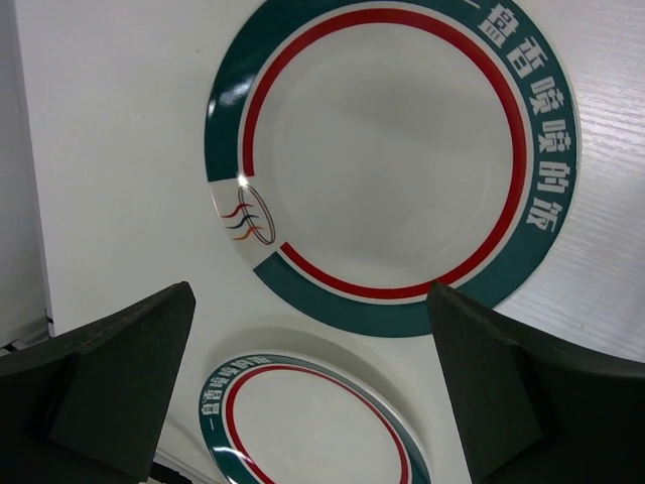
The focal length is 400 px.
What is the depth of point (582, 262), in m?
0.202
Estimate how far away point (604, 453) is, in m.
0.059
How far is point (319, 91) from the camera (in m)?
0.219
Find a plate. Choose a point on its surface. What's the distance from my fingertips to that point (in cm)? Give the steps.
Where the fingertips would meet: pixel (308, 291), depth ~ 14.9 cm
Plate: pixel (393, 141), depth ~ 21.4 cm
Forward = object depth - fingertip depth = 21.4 - 14.9 = 6.5 cm
Right of the fingertips ~ 4.3 cm
Down from the fingertips ~ -7.3 cm
Total distance = sqrt(forward**2 + right**2 + down**2) = sqrt(6.5**2 + 4.3**2 + (-7.3)**2) = 10.7 cm
